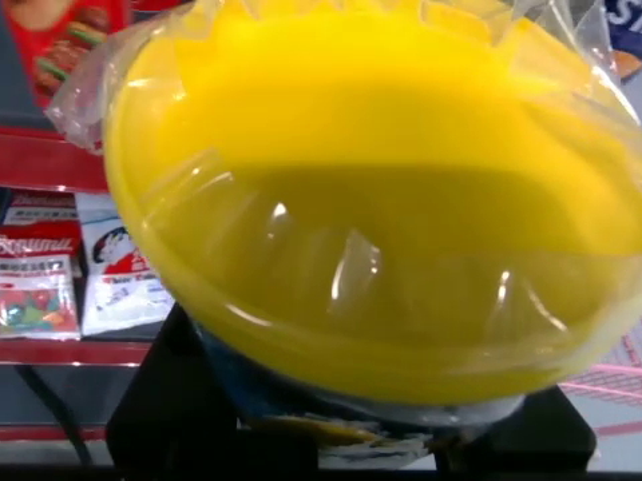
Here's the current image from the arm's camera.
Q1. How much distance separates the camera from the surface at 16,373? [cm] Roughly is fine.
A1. 89 centimetres.

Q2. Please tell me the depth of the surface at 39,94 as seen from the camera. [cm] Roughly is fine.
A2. 26 centimetres.

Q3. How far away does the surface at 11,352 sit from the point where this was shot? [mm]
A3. 579 millimetres.

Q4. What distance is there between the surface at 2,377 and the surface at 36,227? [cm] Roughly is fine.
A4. 47 centimetres.

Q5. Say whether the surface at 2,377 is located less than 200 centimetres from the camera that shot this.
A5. Yes.

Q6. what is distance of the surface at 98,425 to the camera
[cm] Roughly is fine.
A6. 89 centimetres.

